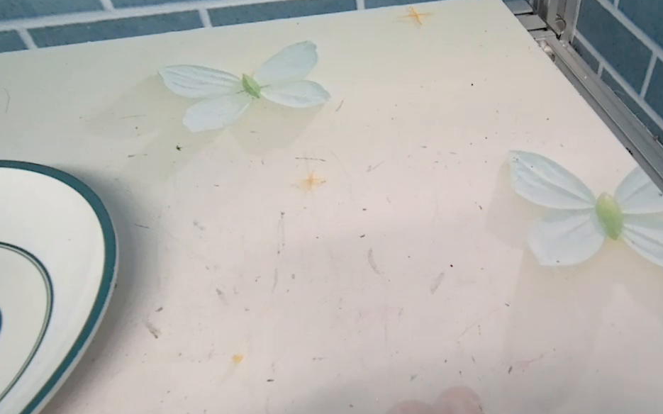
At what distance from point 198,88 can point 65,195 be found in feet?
0.377

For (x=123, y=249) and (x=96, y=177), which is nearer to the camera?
(x=123, y=249)

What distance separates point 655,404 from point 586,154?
14.8 centimetres

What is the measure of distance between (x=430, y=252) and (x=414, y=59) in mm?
176

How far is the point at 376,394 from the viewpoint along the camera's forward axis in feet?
0.605

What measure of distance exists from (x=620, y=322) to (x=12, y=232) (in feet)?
0.966

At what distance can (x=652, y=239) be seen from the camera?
21.2cm

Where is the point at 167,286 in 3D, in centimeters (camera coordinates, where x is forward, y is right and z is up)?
(24.1, -7.0, -3.6)

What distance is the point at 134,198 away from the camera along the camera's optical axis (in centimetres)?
28.8

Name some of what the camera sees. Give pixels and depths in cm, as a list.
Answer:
- tabletop [352, 288]: 22.2 cm

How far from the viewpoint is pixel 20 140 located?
339mm

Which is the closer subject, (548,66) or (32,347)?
(32,347)

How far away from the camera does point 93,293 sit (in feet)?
0.774

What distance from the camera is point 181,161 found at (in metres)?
0.307

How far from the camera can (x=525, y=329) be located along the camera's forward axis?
191 millimetres

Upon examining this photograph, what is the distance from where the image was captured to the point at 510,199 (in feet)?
0.806

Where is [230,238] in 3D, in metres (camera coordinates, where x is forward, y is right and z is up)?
(0.257, -0.046, -0.016)

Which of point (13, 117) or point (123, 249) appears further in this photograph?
point (13, 117)
